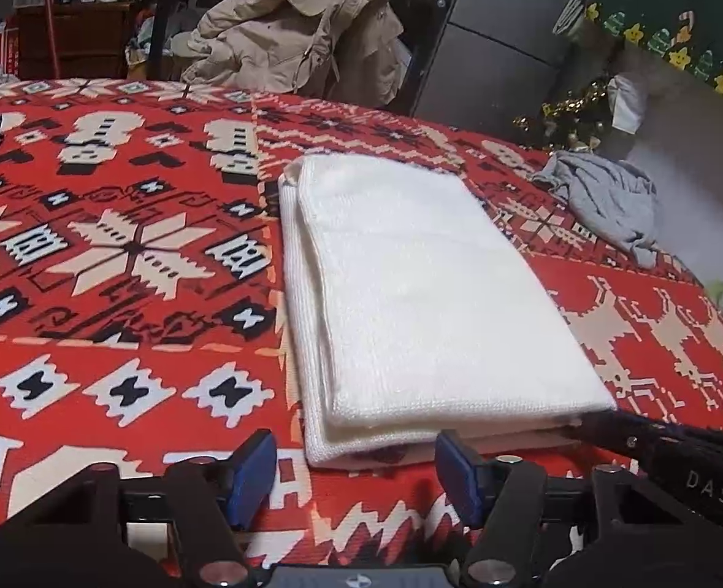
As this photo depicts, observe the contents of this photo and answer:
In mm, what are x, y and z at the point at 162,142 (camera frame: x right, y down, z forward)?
(-170, -134, 352)

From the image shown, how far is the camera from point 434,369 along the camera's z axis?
17.4 centimetres

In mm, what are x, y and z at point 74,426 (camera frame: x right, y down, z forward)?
(-112, 49, 147)

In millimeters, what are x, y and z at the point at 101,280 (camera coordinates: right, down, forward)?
(-135, -10, 211)

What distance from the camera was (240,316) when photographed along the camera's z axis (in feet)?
0.729

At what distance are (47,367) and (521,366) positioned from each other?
0.210 metres

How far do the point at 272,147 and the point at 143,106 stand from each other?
0.514 feet

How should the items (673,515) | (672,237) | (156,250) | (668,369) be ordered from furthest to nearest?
(672,237), (668,369), (156,250), (673,515)

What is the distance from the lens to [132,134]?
35.0cm

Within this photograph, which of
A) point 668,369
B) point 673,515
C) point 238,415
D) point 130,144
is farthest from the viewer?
point 130,144

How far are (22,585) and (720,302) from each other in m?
1.319

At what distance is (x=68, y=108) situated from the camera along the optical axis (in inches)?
14.56

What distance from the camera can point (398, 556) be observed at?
0.483ft

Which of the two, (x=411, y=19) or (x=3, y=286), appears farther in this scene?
(x=411, y=19)

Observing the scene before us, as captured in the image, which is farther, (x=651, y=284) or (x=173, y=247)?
(x=651, y=284)

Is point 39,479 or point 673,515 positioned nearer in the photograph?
point 673,515

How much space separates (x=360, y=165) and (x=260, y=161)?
0.394ft

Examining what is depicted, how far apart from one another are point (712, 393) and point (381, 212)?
0.320 m

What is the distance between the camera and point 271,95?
0.521m

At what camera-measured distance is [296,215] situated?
0.852 feet

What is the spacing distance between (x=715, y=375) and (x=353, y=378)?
1.225 feet

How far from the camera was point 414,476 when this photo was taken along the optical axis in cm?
17.8

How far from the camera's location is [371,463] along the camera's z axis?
0.565 ft
